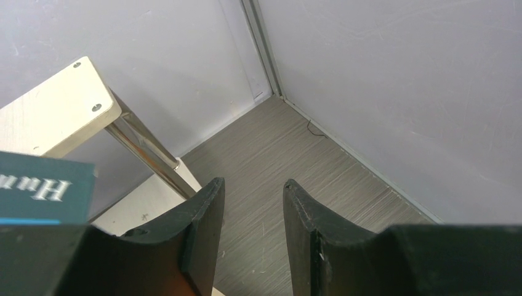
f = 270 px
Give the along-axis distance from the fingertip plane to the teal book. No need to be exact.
3 cm more.
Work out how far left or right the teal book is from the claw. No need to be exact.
Looks like 16 cm left.
